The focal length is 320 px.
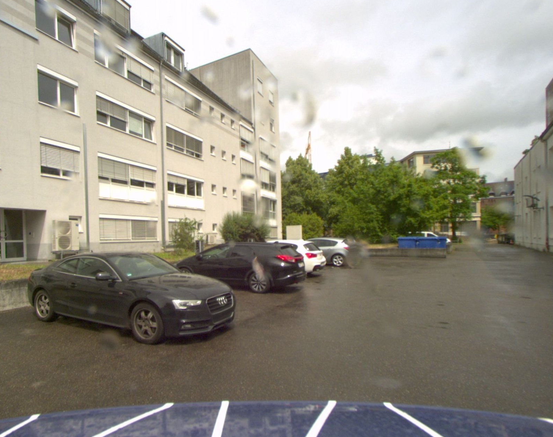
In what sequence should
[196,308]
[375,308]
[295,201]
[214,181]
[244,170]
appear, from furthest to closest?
[295,201]
[244,170]
[214,181]
[375,308]
[196,308]

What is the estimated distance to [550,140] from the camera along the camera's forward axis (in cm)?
2669

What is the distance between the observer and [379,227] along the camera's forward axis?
2962cm

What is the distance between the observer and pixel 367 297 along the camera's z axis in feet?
29.0

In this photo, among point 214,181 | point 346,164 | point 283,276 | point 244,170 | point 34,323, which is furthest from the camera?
point 346,164

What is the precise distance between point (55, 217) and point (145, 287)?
1056 centimetres

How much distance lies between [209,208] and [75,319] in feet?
62.9

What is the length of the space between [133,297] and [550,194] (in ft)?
102

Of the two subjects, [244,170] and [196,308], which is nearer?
[196,308]

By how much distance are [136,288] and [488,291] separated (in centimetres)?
965

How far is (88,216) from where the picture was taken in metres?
13.9

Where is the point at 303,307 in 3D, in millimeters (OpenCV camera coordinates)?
(614, 2203, 7876)

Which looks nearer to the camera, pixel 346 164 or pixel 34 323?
pixel 34 323

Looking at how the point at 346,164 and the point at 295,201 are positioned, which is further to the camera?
the point at 346,164

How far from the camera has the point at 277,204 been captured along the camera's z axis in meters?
37.3

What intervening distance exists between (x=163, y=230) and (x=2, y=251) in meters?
8.43

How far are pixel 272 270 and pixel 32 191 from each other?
34.5 ft

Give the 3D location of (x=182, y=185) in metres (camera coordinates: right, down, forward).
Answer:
(-6.48, -2.22, 20.86)

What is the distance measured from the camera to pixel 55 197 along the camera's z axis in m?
12.4

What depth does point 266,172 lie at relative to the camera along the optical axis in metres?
34.6

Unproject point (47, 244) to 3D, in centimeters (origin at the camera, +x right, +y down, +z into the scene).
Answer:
(-993, 106, 1221)

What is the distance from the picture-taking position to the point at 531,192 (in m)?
32.2

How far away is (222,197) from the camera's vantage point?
2661cm
